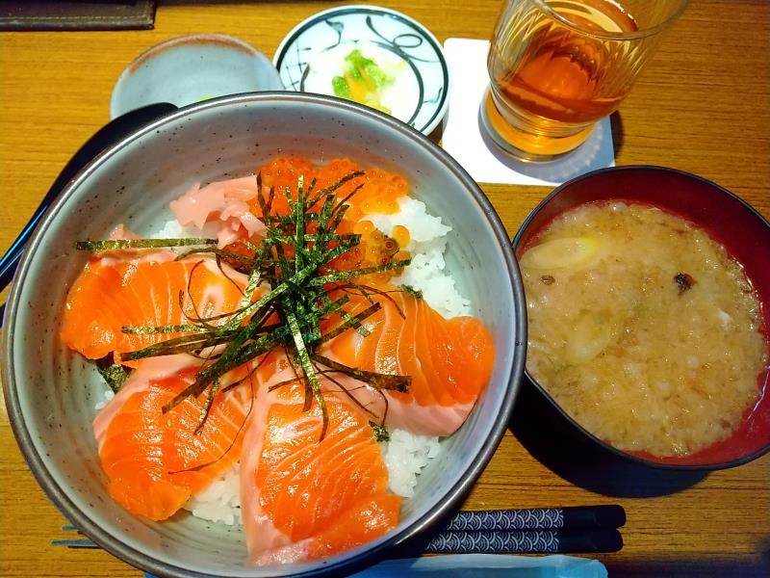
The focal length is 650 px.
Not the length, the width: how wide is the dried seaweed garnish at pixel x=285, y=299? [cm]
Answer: roughly 9.3 centimeters
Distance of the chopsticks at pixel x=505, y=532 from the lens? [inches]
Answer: roughly 9.5 inches
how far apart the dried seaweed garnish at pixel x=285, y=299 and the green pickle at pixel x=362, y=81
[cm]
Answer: roughly 14.9 centimeters
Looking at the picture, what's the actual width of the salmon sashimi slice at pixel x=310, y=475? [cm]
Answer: roughly 4.7 centimeters
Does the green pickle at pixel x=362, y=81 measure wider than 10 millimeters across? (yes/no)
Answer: yes
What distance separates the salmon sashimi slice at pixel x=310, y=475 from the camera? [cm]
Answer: roughly 21.0 centimeters
